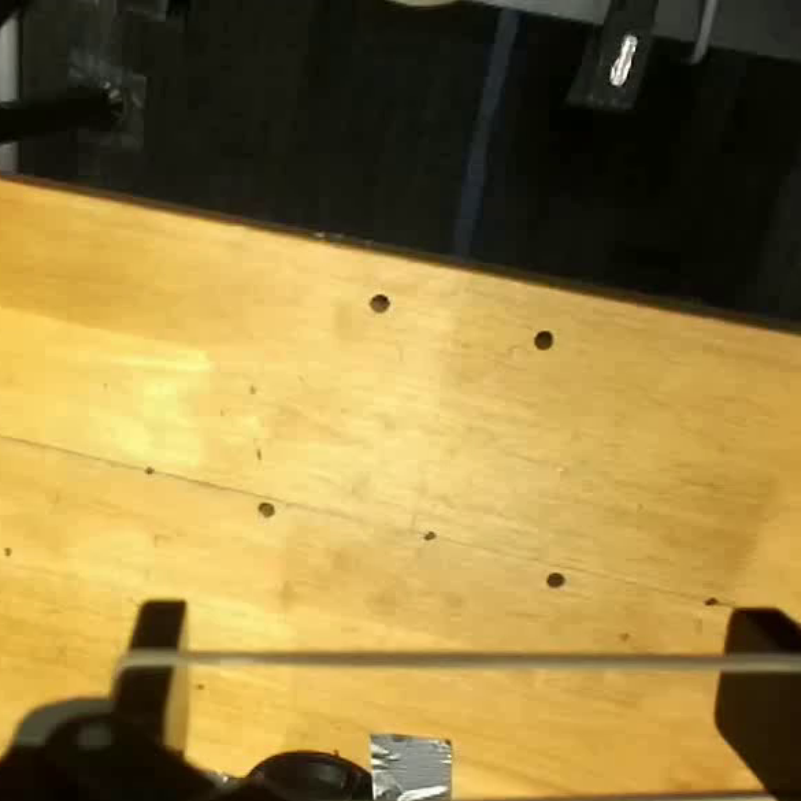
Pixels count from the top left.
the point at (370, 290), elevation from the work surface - 0.0 in
